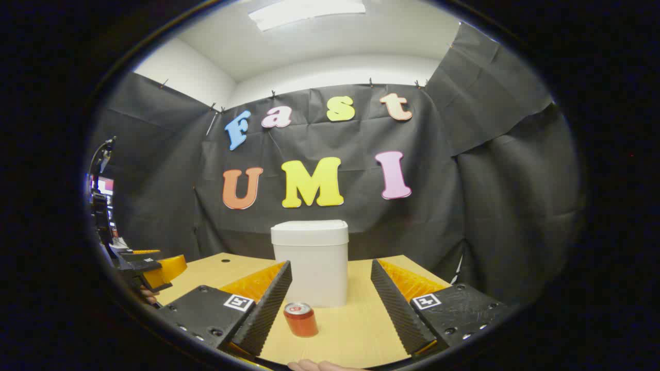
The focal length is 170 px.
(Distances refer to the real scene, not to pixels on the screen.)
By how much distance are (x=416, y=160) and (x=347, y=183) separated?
17.23 inches

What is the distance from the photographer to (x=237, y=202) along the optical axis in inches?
37.20

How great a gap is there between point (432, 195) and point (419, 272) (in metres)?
0.49

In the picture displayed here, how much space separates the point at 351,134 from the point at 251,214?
2.768 ft

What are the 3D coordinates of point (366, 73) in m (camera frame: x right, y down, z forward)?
(0.334, -1.274, 1.141)

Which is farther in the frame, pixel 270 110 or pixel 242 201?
pixel 270 110

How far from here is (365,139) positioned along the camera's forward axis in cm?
94.5

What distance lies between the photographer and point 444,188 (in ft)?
2.62

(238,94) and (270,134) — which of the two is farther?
(238,94)

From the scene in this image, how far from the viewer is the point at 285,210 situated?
92.7 cm

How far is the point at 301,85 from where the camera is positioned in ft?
3.79

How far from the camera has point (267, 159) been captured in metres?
1.00

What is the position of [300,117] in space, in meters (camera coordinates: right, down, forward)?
(-0.214, -0.594, 1.043)

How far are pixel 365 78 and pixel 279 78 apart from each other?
0.93 meters

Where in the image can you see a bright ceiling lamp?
(307, 11)

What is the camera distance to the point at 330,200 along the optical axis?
2.974 ft

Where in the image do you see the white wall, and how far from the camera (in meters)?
(334, 69), 1.230 meters

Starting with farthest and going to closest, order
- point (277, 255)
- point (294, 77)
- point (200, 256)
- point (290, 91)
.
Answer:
1. point (294, 77)
2. point (290, 91)
3. point (200, 256)
4. point (277, 255)

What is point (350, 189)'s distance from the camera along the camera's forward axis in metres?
0.91
